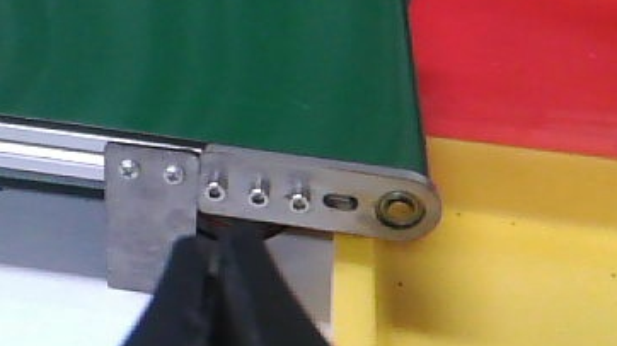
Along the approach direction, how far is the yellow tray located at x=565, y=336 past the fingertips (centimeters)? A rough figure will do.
about 16 cm

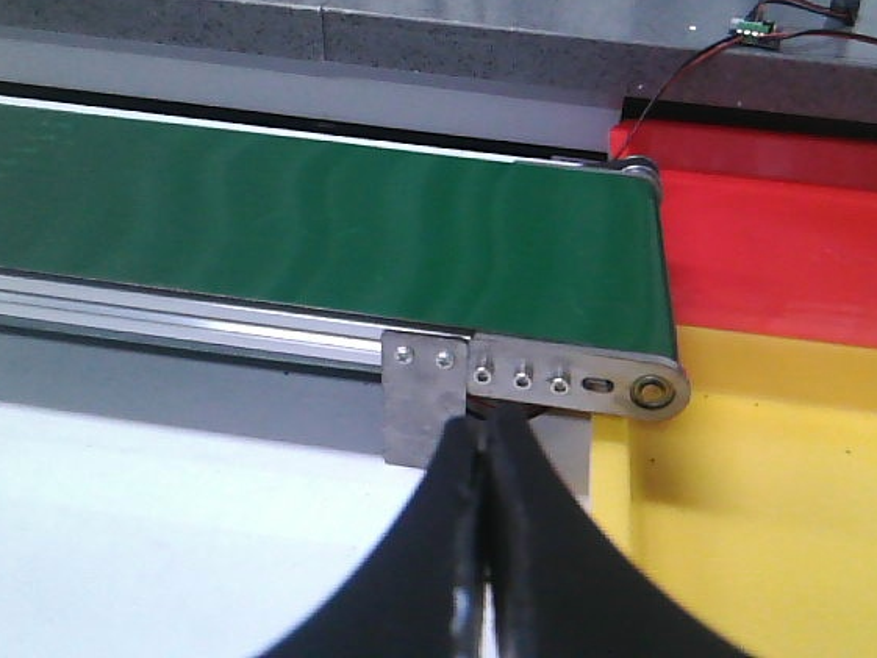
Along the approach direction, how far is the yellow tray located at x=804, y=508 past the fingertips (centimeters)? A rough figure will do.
about 16 cm

